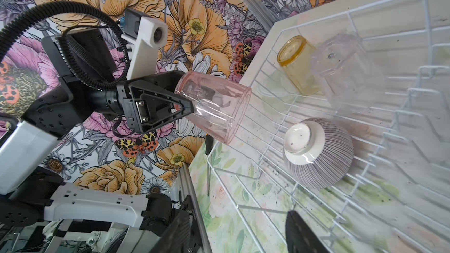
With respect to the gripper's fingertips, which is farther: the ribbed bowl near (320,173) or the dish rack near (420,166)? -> The dish rack
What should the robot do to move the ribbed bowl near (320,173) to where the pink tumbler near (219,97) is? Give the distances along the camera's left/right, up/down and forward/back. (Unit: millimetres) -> 141 mm left, 98 mm up, 18 mm back
